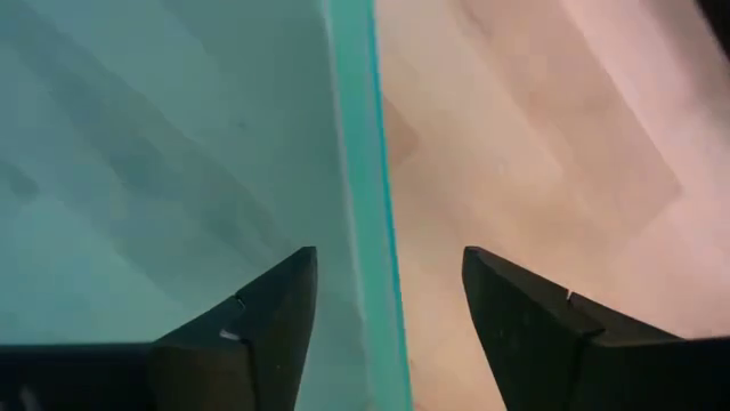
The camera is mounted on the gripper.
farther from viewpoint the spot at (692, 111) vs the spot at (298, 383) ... The spot at (692, 111).
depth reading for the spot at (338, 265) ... 6.9 inches.
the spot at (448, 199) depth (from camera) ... 6.9 inches.
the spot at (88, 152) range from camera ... 5.9 inches.
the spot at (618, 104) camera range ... 7.0 inches.
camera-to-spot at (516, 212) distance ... 7.1 inches.
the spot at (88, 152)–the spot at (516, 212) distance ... 7.6 inches.
